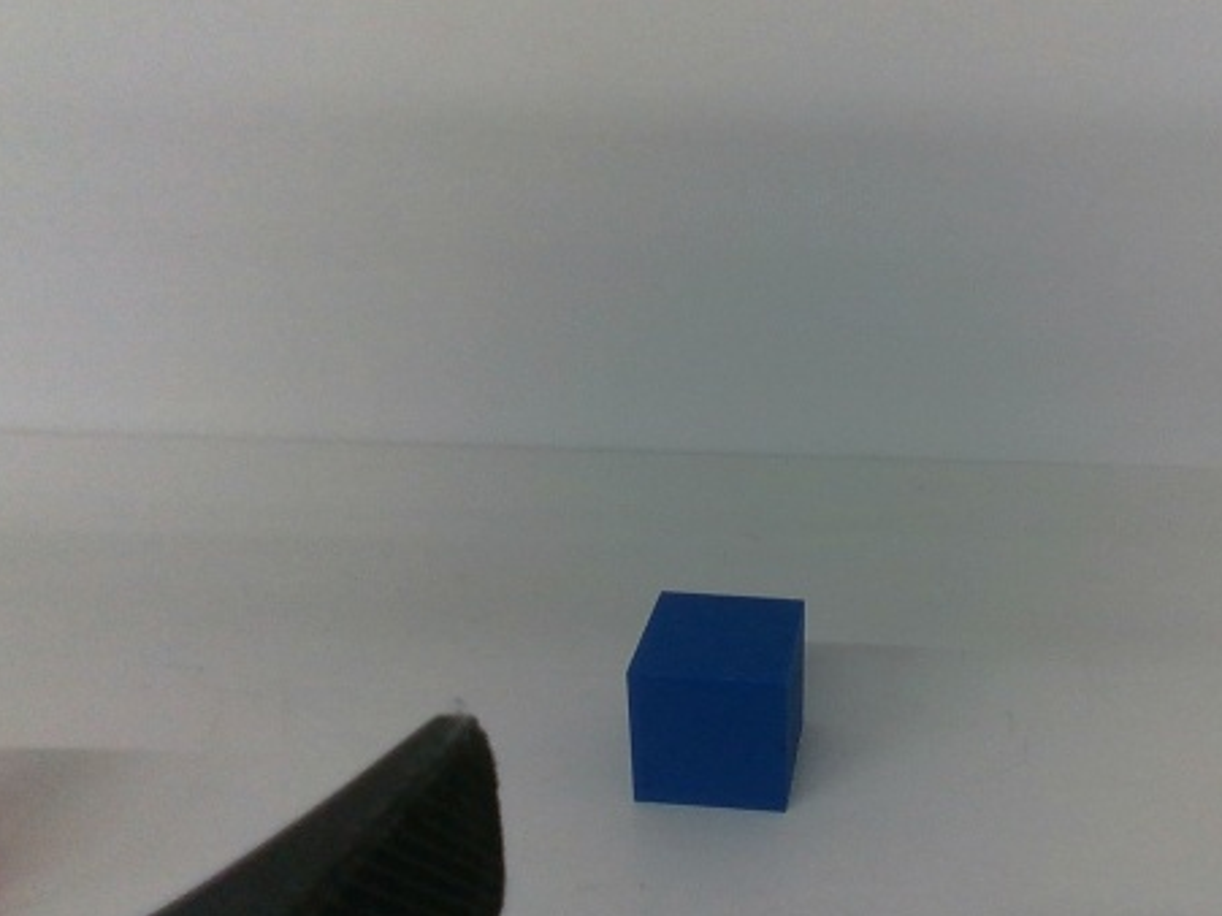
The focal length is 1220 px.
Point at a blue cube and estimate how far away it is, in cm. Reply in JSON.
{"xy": [716, 703], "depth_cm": 37.6}
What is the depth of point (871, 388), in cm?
64.6
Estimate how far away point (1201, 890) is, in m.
0.368
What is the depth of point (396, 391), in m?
0.655
